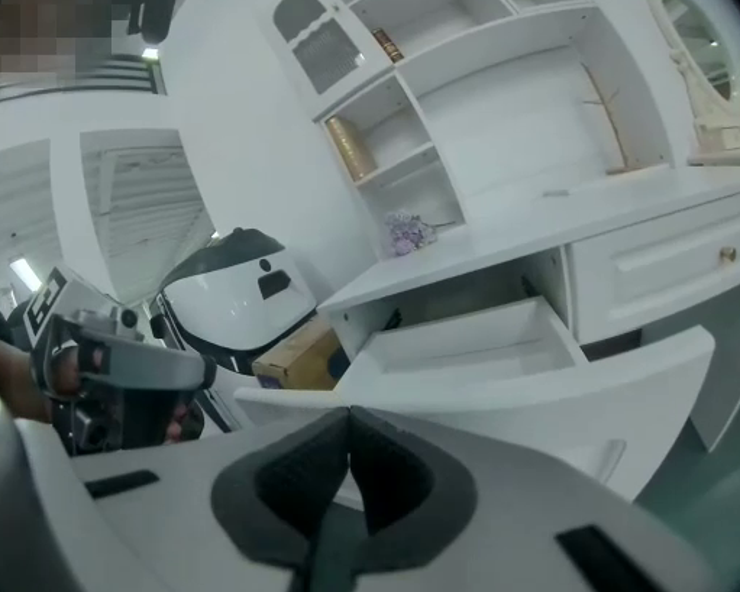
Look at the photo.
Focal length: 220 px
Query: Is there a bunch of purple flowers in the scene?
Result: Yes, there is a bunch of purple flowers.
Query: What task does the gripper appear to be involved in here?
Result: Opening or closing a drawer.
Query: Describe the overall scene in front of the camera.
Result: A white desk with shelves above it stands against a pale wall, with one of its drawers pulled open. Purple flowers and a gold-coloured item sit in the shelving area, while a cardboard box and a white and black object are to the left. A dark gripper is in the foreground, and a hand holds another device at the left edge.
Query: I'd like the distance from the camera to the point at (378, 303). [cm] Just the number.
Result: 57.2
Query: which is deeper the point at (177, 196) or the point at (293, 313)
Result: point at (177, 196)
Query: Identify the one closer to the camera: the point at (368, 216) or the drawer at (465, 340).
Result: drawer at (465, 340)
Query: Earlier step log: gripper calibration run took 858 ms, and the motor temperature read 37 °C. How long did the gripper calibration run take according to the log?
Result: The gripper calibration run took 858 ms.
